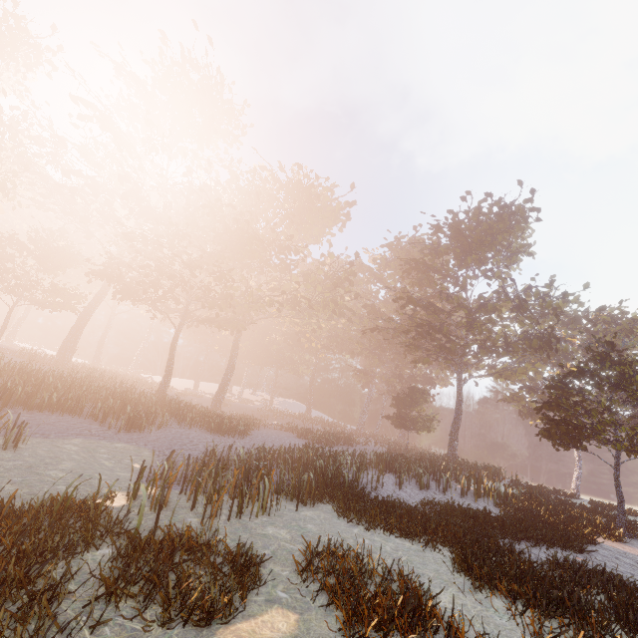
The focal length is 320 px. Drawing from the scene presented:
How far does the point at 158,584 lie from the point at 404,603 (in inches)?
154

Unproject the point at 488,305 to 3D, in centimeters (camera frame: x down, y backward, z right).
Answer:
(-115, -2725, 1452)

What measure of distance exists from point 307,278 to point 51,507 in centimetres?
3446

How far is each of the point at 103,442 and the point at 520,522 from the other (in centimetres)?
1864

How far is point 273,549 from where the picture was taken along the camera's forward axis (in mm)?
6941

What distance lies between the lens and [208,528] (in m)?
7.43

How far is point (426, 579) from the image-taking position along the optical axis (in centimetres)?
683

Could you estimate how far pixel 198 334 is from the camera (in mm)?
59375

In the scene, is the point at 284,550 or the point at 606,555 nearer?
the point at 284,550

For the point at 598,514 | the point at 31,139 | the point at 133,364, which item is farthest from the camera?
the point at 133,364

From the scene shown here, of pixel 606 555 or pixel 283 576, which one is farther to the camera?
pixel 606 555

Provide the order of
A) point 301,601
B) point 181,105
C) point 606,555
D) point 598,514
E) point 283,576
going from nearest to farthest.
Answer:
point 301,601 < point 283,576 < point 606,555 < point 598,514 < point 181,105

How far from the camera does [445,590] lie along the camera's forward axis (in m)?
6.50

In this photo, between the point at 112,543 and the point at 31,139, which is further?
the point at 31,139

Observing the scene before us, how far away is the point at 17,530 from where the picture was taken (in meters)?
5.44

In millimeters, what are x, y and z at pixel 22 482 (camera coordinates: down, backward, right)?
(4233, -8234, -7655)

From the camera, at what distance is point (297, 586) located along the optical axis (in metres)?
5.68

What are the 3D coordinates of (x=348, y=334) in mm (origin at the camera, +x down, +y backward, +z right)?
(2788, -57562, 5307)

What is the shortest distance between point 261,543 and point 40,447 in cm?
1112

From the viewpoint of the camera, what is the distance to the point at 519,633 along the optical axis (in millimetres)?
5461

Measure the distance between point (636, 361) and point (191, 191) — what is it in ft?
119

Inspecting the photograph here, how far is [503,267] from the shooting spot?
106ft

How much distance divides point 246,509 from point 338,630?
5.43 m
